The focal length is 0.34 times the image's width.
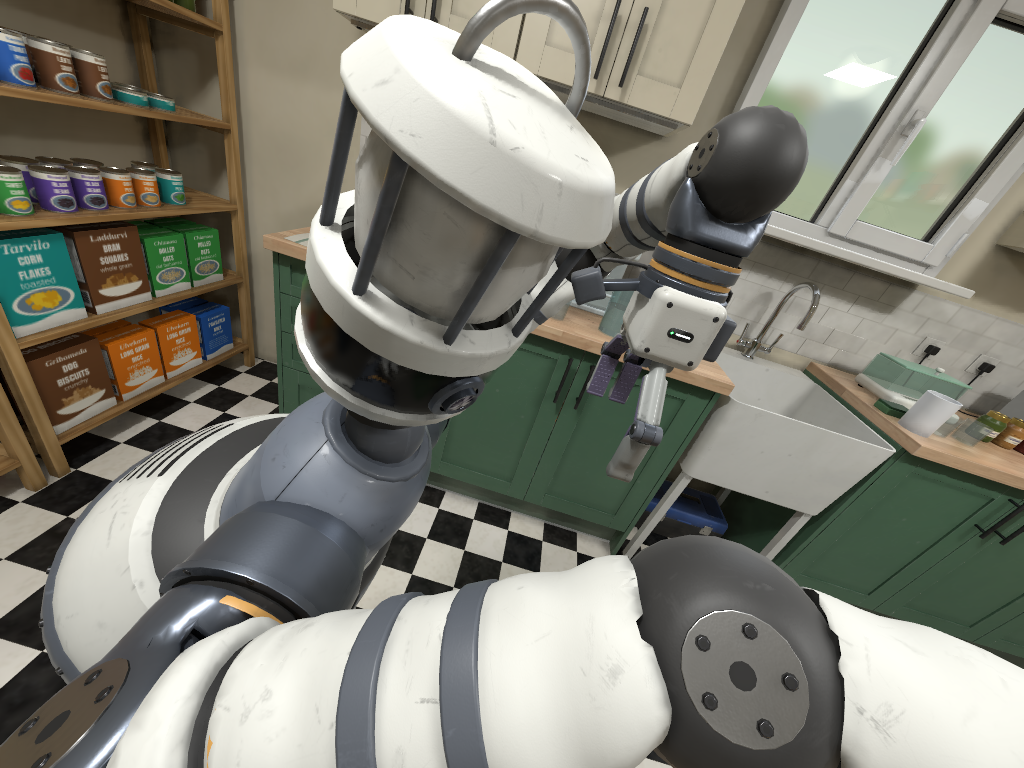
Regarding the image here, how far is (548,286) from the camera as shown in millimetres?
213

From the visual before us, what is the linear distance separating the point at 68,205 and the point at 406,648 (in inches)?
65.91

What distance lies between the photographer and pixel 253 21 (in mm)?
1404

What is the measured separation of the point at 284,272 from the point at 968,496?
7.815 ft

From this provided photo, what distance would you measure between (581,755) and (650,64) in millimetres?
1425

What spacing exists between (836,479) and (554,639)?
157.0 centimetres

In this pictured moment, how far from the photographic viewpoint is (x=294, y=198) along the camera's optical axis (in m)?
1.683

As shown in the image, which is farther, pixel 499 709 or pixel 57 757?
pixel 57 757

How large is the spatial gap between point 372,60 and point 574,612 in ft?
0.743

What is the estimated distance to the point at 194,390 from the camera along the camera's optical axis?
177.9 cm

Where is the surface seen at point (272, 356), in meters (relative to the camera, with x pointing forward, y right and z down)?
(2.102, -1.329, -0.153)

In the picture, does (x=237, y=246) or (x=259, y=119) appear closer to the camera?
(x=259, y=119)

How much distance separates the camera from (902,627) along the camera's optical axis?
0.469 feet

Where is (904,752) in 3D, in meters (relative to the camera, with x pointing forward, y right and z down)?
(0.114, 0.119, 0.111)

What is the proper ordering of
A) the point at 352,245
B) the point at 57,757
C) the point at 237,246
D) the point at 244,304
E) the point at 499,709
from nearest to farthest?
the point at 499,709 → the point at 57,757 → the point at 352,245 → the point at 237,246 → the point at 244,304

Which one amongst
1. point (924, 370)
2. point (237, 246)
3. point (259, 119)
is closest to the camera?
point (924, 370)

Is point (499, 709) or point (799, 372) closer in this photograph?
point (499, 709)

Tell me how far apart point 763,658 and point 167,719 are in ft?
0.765

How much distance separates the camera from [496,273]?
17.4 centimetres

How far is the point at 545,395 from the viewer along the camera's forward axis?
130.5 cm

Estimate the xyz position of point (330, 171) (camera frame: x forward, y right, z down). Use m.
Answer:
(0.189, -0.090, -0.106)

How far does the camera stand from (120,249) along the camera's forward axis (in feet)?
4.147

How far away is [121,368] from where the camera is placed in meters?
1.391
